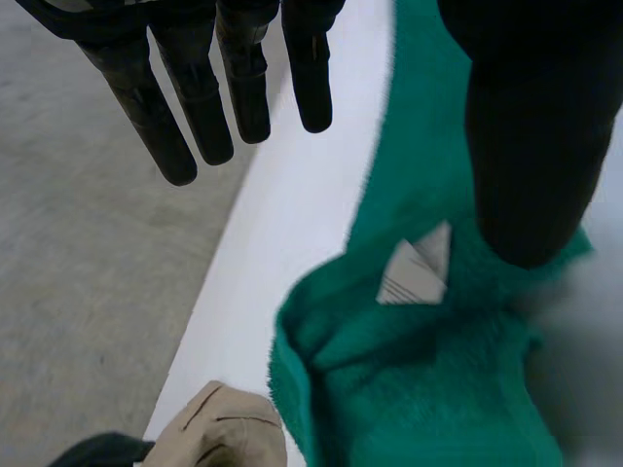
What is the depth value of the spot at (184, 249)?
25.8 inches
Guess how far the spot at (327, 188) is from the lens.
15.5 inches
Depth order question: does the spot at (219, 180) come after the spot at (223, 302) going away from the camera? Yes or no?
yes
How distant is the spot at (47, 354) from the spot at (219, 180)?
14.9 inches
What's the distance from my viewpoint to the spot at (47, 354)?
21.0 inches
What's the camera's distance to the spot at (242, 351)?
15.7 inches
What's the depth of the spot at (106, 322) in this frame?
22.8 inches
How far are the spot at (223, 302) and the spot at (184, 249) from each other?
7.0 inches
